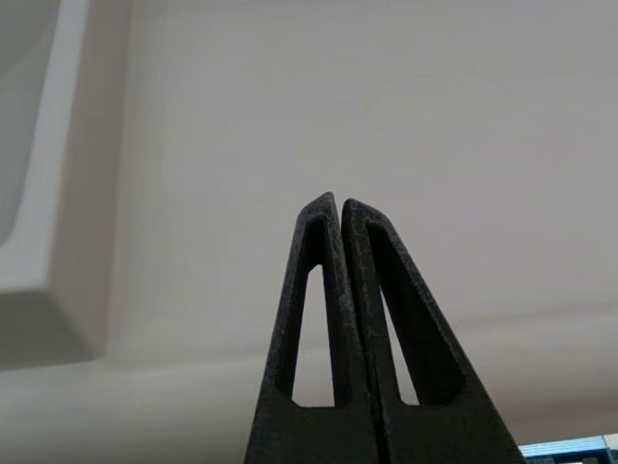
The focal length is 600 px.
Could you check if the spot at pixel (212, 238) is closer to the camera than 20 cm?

no

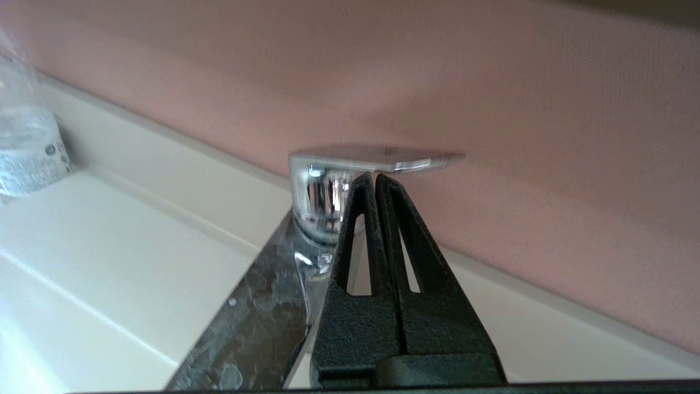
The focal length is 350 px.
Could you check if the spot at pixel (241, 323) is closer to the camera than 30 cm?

yes

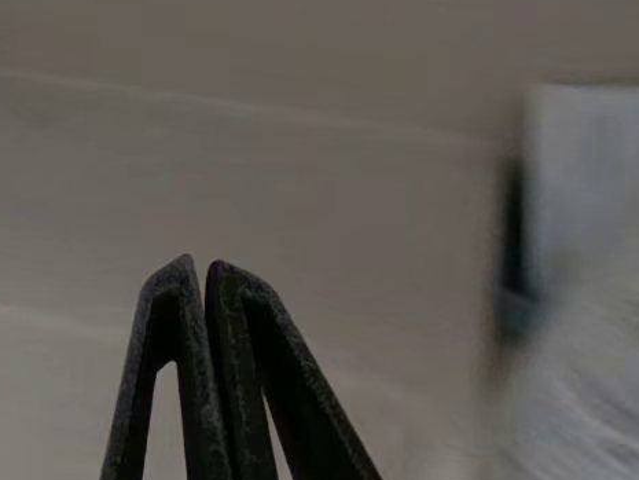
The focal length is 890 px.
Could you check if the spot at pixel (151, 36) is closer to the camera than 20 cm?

no

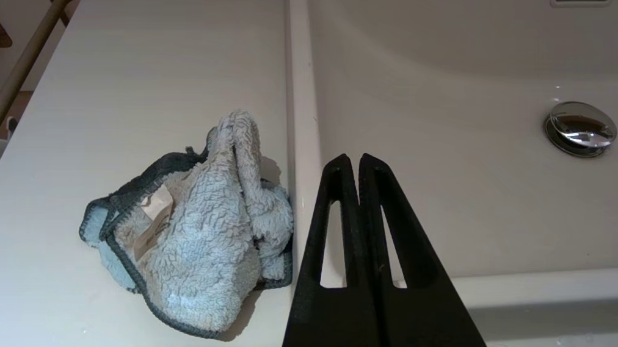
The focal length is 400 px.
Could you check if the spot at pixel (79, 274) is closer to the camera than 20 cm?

no

